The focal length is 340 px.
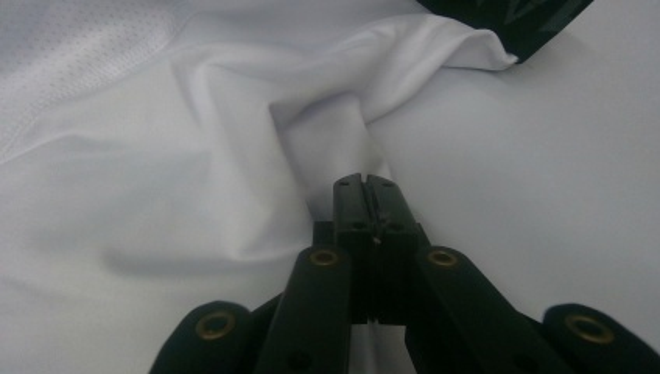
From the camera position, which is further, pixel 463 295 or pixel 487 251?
pixel 487 251

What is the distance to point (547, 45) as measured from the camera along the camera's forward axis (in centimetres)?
14.2

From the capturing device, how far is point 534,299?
10.1 cm

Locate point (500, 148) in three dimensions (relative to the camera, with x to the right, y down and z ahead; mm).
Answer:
(62, -14, 123)

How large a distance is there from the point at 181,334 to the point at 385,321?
0.144 ft

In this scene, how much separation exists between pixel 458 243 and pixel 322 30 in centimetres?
9.4

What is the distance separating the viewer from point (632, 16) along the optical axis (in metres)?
0.150

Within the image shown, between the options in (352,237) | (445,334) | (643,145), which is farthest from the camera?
(643,145)

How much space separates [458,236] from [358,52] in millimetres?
69

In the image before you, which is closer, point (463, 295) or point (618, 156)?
point (463, 295)

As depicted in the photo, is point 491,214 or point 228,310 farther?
point 491,214

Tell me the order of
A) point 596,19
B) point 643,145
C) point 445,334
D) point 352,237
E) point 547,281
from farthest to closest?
point 596,19 → point 643,145 → point 547,281 → point 352,237 → point 445,334

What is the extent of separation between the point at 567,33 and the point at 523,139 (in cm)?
6.2

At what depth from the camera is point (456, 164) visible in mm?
120

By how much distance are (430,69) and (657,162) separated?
9.0 centimetres

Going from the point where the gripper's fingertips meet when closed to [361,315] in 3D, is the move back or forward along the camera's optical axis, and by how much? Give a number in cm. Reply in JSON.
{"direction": "back", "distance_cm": 3.4}

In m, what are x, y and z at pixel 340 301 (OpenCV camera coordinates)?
(0.002, 0.021, 0.061)

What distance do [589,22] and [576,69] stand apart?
0.096ft

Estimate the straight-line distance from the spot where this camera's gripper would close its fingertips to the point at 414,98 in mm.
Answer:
43

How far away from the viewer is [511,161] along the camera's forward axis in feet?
0.396

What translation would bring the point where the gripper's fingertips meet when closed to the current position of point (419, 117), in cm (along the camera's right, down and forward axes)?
(2.1, -3.0, 0.2)

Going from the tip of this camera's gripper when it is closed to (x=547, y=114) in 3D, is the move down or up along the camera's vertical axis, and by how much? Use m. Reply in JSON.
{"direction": "up", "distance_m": 0.034}

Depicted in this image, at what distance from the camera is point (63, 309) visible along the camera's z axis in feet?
0.325

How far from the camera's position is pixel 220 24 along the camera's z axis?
125 mm

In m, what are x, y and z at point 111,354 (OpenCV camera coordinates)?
(-0.061, 0.047, 0.094)

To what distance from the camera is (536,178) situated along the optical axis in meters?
0.118

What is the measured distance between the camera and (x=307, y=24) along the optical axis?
0.436 ft
